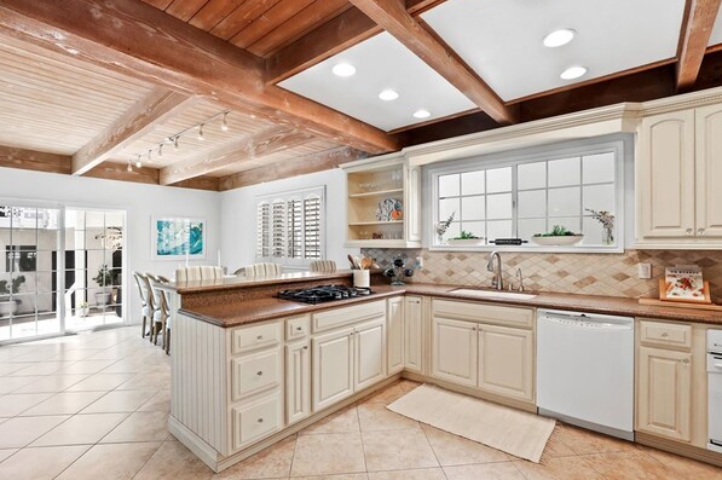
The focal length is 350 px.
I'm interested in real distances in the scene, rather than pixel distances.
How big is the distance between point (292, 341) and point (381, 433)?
973mm

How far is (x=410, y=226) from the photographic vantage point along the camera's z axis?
3920mm

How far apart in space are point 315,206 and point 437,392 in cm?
322

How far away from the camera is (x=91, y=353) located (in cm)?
449

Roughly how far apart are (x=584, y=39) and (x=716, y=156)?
1.25 m

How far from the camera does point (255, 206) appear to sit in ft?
21.1

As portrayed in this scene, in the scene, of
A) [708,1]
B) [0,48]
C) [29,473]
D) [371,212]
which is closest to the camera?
[708,1]

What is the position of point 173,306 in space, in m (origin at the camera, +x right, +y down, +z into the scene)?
(-1.39, 0.50, 2.60)

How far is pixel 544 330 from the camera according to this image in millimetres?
2689

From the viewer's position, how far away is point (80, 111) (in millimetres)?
3684

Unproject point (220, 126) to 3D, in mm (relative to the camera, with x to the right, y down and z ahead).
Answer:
(-1654, -1340, 4157)

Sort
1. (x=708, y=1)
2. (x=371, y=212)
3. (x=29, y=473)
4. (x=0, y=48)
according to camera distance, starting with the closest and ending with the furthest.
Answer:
(x=708, y=1)
(x=29, y=473)
(x=0, y=48)
(x=371, y=212)

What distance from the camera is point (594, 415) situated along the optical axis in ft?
8.15

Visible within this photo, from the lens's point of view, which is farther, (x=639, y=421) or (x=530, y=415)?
(x=530, y=415)

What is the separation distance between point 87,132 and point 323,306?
156 inches

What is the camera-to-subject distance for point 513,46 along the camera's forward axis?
7.13 ft

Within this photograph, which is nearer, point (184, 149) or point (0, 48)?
point (0, 48)

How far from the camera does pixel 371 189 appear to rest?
454cm

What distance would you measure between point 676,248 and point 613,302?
56cm

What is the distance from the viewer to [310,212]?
17.8ft

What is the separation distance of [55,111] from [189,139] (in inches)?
52.5

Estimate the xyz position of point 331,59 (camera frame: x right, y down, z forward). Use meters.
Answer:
(-0.19, -1.20, 2.33)
